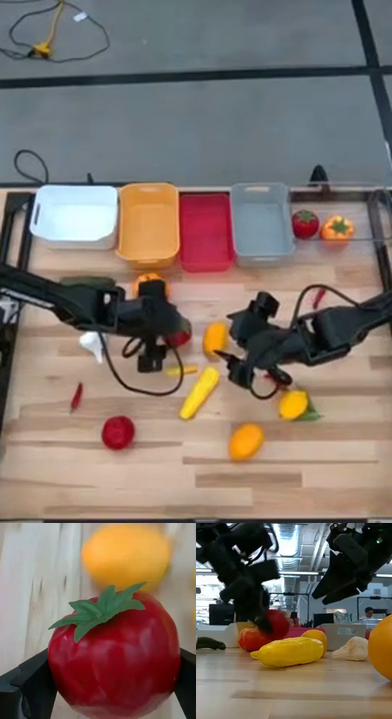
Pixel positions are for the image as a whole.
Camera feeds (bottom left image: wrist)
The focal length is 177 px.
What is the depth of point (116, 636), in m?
0.068
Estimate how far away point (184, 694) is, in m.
0.085
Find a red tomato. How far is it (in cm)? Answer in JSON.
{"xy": [113, 656], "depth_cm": 6.6}
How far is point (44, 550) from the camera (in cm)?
19.9
